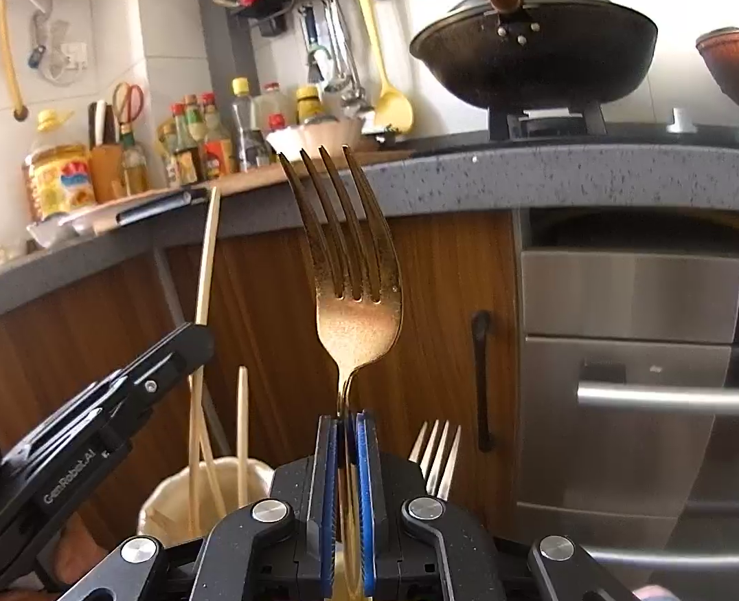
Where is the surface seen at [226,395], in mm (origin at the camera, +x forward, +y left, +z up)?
(599, 215, -142)

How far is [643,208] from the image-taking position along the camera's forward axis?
0.820ft

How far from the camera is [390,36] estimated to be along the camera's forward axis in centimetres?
82.3

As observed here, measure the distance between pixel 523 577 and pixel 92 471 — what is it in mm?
133

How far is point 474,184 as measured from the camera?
11.94 inches

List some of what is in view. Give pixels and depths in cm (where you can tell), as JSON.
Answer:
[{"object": "silver fork", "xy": [438, 447]}, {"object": "cream holder", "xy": [170, 506], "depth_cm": 19.7}, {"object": "gold fork", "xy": [352, 276], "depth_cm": 14.3}, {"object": "oven", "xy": [726, 392]}]

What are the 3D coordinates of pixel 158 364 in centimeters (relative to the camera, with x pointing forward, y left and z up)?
(16.1, 8.9, -2.6)

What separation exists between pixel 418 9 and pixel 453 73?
456 mm

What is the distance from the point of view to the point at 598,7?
1.073ft

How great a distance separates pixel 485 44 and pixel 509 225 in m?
0.241

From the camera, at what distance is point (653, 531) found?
0.346 m

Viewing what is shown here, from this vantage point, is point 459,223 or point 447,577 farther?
point 459,223

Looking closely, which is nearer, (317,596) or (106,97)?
(317,596)

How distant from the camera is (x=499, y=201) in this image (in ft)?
0.980

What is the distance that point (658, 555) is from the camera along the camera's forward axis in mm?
334

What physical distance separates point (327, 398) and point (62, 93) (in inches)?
41.25

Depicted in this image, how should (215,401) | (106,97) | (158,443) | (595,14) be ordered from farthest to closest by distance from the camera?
(106,97) → (215,401) → (158,443) → (595,14)

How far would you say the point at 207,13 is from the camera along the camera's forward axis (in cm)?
89.7
